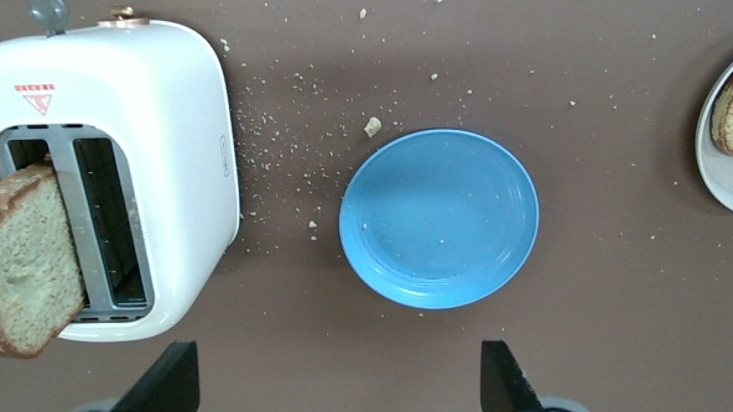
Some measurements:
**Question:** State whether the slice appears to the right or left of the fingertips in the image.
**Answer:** left

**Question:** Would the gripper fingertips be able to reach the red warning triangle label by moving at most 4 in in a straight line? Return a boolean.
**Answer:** false

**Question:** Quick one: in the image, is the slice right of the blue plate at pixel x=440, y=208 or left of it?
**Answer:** left

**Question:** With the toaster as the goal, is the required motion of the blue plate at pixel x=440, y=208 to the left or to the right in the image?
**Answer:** left

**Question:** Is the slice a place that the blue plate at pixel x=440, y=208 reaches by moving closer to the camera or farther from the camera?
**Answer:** closer

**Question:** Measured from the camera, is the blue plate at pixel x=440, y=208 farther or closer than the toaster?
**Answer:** farther

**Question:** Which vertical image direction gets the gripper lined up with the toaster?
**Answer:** up

